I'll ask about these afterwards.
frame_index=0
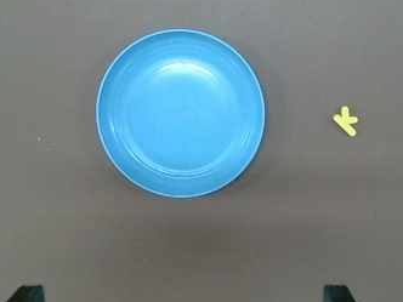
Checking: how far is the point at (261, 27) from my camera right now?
Looks like 54.7cm.
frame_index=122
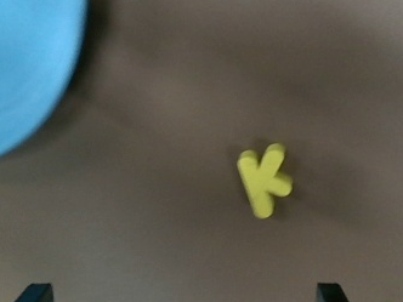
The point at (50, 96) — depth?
21.7cm or so.
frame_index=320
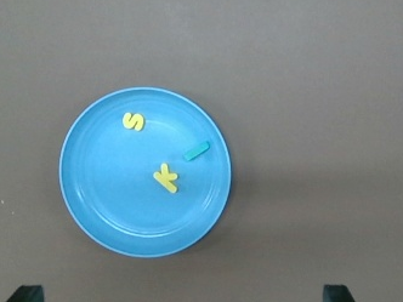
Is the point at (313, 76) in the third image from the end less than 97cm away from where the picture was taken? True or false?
true
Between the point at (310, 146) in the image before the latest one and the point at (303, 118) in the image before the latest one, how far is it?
~1.4cm
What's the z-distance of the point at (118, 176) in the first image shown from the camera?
59.2cm from the camera.
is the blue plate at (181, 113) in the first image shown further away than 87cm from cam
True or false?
false
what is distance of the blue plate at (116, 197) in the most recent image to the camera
Roughly 56.7cm from the viewpoint.
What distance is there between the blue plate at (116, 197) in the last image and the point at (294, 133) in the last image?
That's roughly 22.5cm.
